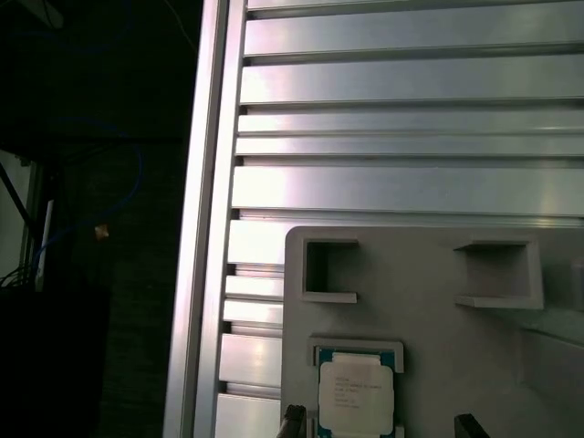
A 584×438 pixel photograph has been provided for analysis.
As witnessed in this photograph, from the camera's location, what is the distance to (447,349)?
0.224 metres

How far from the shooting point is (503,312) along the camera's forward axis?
0.731 feet

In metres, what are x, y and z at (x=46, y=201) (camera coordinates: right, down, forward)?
(-0.793, -0.075, 1.149)

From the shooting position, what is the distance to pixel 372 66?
24.9cm

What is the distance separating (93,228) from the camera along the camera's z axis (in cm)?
116.7

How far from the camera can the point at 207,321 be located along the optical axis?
0.243 meters

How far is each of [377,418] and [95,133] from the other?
1300 millimetres

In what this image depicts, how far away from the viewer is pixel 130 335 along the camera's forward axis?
1139 millimetres

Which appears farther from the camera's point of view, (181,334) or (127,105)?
(127,105)

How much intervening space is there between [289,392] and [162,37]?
1310mm

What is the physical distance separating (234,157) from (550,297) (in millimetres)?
224

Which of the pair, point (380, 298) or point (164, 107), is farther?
point (164, 107)

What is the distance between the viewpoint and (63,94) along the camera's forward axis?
1228 mm

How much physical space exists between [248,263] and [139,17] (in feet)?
4.333

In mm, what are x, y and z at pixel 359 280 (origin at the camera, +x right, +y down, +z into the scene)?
(42, 35, 228)

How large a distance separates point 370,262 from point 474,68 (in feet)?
0.501

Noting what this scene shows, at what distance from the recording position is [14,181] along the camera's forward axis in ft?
3.550

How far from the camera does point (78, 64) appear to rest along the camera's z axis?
1229 mm

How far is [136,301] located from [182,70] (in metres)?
0.776

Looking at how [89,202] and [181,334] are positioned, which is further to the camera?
[89,202]

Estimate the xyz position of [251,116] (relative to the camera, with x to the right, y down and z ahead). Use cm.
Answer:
(-3.0, -7.7, 25.7)
